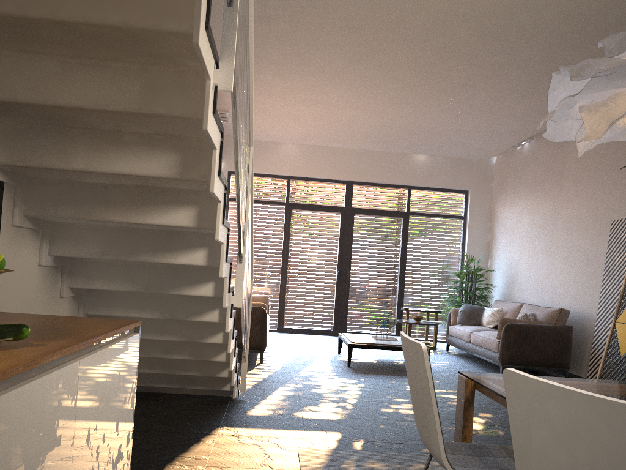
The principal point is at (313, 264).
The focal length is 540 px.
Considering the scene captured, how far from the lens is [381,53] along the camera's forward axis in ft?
18.1

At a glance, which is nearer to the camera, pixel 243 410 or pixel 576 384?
pixel 576 384

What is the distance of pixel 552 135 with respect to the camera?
2.12 meters

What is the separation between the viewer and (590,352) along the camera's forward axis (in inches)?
266

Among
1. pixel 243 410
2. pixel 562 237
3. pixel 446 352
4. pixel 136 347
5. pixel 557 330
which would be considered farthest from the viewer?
pixel 446 352

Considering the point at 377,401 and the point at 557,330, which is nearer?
the point at 377,401

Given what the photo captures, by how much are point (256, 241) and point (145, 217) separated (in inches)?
302

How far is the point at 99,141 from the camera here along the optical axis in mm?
2141

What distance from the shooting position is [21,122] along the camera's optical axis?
2113 millimetres

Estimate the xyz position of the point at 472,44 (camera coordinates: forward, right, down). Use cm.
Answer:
(517, 152, -210)

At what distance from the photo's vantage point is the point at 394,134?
8.57 m

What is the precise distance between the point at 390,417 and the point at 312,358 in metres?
2.87

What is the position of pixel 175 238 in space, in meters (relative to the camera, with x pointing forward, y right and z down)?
(2.74, -0.70, -0.13)

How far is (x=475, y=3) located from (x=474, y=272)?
5.71m

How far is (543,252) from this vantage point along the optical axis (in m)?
8.13

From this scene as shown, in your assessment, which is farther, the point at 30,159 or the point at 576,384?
the point at 576,384

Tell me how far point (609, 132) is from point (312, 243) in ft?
26.7

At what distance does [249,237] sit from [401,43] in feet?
8.84

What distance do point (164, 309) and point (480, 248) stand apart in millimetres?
8022

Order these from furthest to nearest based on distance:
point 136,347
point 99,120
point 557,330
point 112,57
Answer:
1. point 557,330
2. point 136,347
3. point 99,120
4. point 112,57

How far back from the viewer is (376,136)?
8.80m

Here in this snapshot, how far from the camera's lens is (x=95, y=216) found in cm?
242

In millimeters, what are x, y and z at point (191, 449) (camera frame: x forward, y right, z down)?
(3336, -752, 1137)
